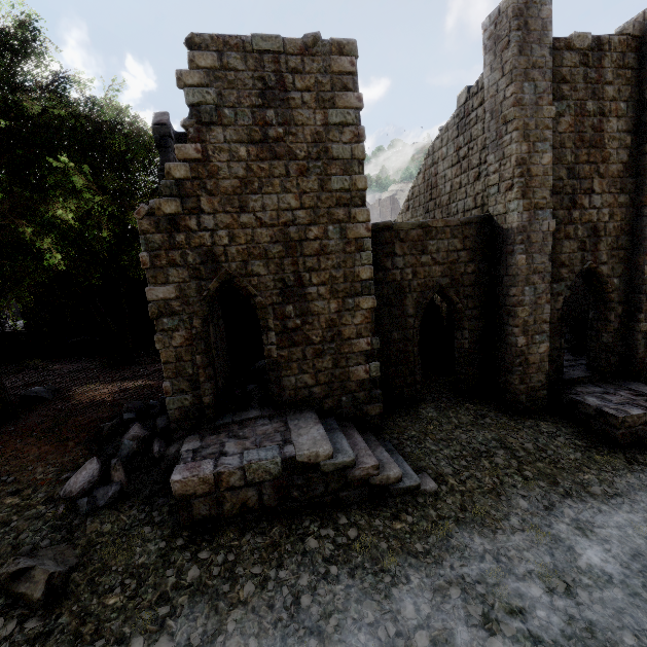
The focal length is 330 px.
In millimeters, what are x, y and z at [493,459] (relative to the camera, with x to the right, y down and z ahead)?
(4774, 3816, 9295)

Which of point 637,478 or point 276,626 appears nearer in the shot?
point 276,626

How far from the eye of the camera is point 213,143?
26.8 feet

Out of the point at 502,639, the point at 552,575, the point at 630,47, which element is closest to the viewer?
the point at 502,639

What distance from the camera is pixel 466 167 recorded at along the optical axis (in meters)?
12.6

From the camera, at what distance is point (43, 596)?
559 centimetres

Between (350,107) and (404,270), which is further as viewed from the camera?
(404,270)

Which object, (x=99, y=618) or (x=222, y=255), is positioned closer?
(x=99, y=618)

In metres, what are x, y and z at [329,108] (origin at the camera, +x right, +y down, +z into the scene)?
(0.16, -5.67, 8.65)

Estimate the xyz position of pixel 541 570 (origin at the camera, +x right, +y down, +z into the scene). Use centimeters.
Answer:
(423, 479, 643)

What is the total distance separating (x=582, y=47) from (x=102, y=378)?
70.3 feet

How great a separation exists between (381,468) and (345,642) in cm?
335

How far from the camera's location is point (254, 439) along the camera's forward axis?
26.7ft

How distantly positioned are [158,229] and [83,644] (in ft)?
26.1

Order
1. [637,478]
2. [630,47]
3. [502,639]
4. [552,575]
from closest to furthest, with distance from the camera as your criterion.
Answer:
[502,639] < [552,575] < [637,478] < [630,47]

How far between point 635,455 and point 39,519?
603 inches

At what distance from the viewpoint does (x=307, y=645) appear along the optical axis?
5249 mm

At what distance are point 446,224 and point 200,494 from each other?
10472 millimetres

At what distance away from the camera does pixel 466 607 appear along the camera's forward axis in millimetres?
5828

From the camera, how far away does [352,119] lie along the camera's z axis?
8.75m

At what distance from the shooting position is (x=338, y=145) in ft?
28.9

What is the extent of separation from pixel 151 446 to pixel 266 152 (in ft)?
26.8

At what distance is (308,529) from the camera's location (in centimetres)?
714
